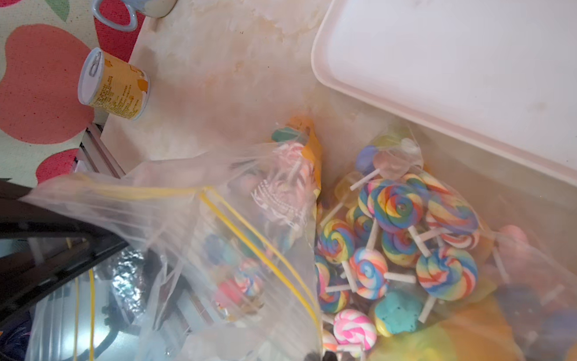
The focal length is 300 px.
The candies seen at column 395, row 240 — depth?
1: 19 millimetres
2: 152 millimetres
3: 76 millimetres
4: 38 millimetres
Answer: 2: 152 millimetres
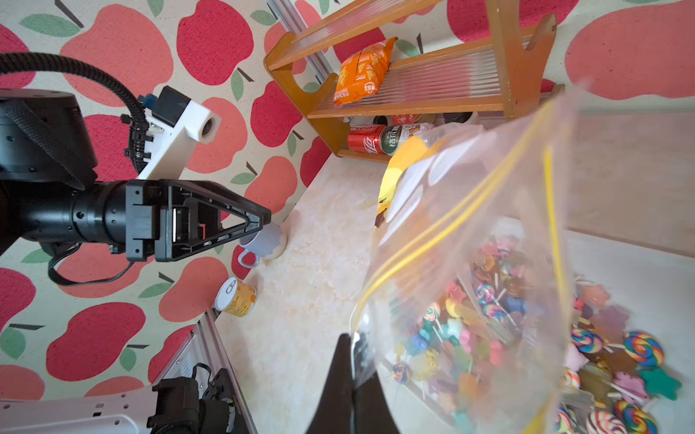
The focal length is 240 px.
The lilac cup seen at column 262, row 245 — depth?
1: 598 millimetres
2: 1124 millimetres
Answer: 1: 598 millimetres
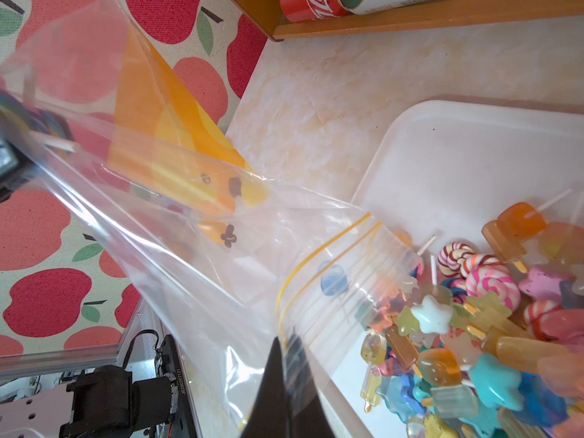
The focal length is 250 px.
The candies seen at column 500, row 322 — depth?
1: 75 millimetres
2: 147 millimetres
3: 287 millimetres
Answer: 2: 147 millimetres
